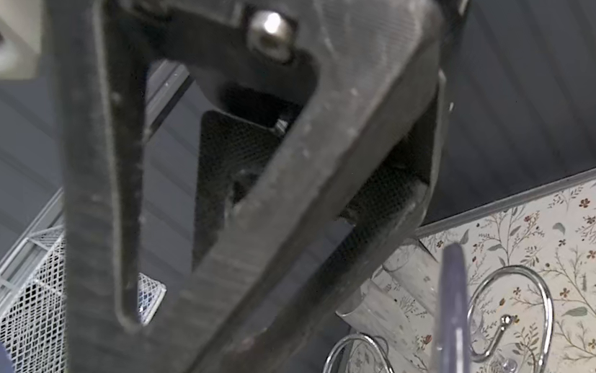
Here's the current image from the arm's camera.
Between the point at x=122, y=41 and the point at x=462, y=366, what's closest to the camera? the point at x=462, y=366
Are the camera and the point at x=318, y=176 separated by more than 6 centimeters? yes
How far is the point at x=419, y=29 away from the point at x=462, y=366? ~4.9 centimeters
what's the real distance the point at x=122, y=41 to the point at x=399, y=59 ~4.8 centimeters
